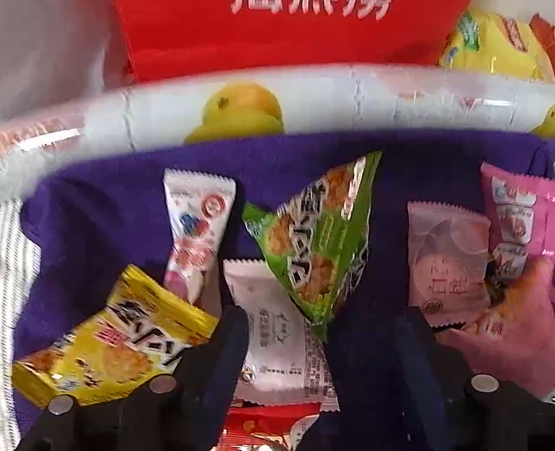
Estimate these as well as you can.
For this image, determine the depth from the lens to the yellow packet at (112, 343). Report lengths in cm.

Roughly 12.3 cm from the viewpoint.

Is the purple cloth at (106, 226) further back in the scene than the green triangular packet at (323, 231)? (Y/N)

Y

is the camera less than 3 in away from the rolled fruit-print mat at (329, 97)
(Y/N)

N

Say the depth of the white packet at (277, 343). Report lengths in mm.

Somewhere near 154 mm.

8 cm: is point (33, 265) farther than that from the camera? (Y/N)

Y

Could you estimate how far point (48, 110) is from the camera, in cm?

Its depth is about 16.5 cm.

